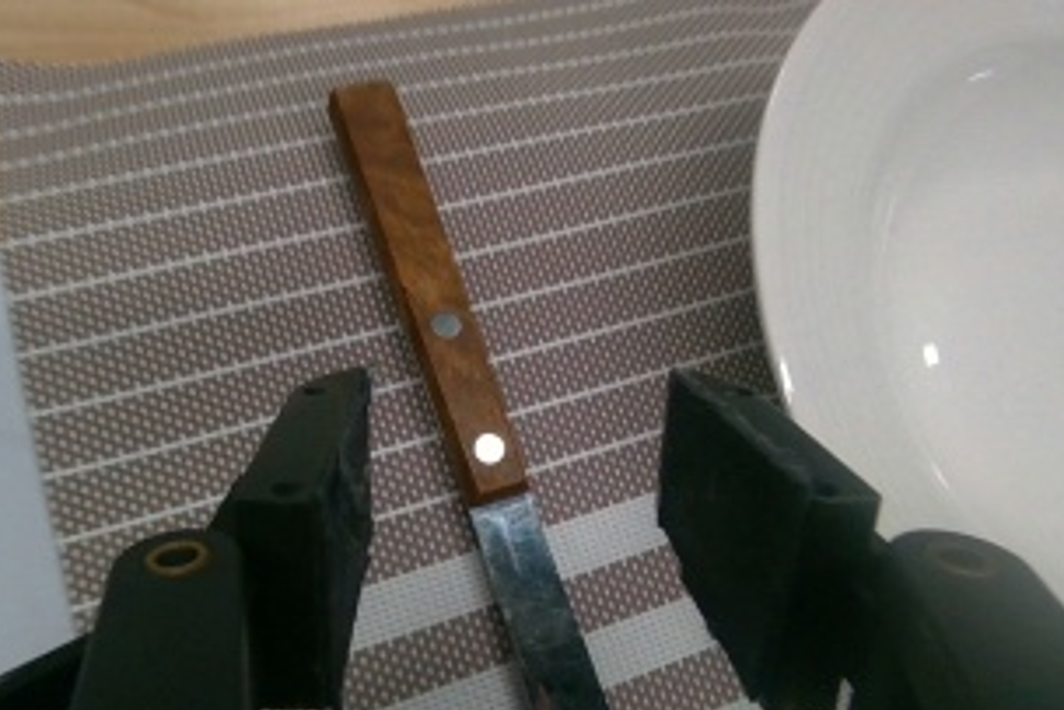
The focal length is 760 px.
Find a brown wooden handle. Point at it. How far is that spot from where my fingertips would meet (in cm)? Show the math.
Where the fingertips would meet: at (509, 433), depth ≈ 11.2 cm
Brown wooden handle: at (365, 110), depth ≈ 17.3 cm
Ahead = object depth - fingertip depth = 17.3 - 11.2 = 6.1 cm
Right of the fingertips ≈ -2.7 cm
Down from the fingertips ≈ -7.3 cm
Total distance = √(ahead² + right² + down²) = √(6.1² + (-2.7)² + (-7.3)²) = 9.9 cm
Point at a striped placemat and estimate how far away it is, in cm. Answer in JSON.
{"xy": [190, 271], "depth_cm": 16.5}
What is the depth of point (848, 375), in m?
0.15
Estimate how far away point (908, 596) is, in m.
0.07
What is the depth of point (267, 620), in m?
0.08
